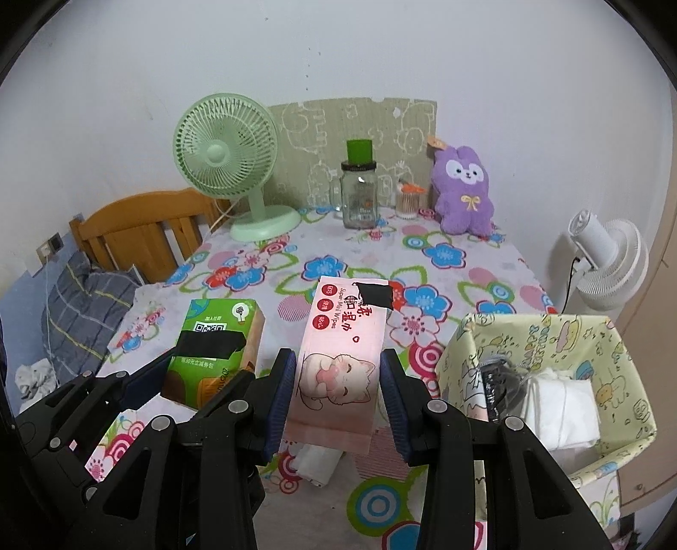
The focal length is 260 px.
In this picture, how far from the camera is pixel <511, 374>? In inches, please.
6.9

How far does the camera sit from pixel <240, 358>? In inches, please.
5.0

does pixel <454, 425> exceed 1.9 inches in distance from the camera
Yes.

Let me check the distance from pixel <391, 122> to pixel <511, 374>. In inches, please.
22.2

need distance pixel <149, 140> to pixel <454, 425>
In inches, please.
36.3

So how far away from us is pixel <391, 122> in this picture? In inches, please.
20.9

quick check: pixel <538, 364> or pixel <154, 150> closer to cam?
pixel <538, 364>

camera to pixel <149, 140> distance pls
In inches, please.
22.6

